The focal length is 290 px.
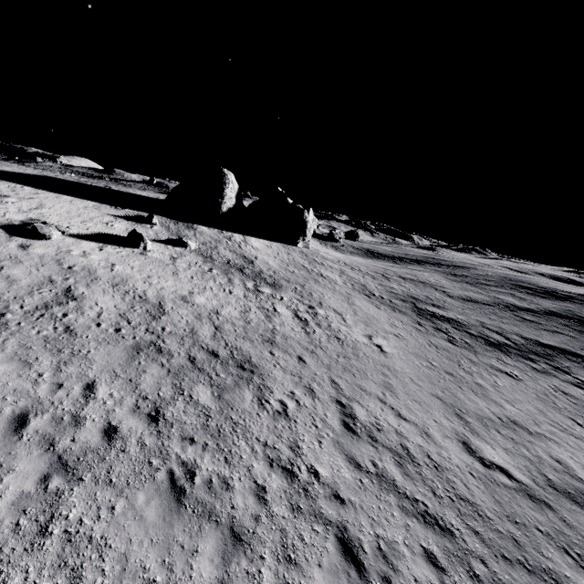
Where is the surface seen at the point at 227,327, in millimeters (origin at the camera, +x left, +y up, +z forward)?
(3281, -1792, 14891)

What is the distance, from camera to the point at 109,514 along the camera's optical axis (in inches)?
227

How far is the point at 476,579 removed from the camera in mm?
6418

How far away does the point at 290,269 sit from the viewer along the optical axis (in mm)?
30016

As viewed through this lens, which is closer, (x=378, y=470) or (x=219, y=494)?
(x=219, y=494)

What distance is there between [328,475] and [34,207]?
25.2m

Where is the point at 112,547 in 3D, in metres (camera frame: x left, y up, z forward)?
(3.26, -4.64, 5.31)

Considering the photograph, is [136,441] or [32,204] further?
[32,204]

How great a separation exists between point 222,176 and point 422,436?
107ft

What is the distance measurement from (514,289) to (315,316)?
1691 inches

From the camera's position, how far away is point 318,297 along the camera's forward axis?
79.4 feet

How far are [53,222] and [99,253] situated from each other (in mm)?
4839

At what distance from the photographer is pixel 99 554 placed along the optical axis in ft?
17.0

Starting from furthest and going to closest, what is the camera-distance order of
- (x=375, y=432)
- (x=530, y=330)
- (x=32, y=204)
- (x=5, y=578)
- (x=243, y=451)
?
(x=530, y=330), (x=32, y=204), (x=375, y=432), (x=243, y=451), (x=5, y=578)

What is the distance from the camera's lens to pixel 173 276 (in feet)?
61.9

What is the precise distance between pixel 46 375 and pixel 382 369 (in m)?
13.6

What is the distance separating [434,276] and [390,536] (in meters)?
49.8

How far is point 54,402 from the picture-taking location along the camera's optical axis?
25.4ft

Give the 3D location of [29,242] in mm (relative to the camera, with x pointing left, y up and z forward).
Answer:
(14214, 2694, 15820)

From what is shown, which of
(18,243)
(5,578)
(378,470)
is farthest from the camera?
(18,243)

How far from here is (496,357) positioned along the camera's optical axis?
66.2 feet

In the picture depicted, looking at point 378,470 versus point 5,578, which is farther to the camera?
point 378,470

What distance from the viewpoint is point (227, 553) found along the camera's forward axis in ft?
18.7
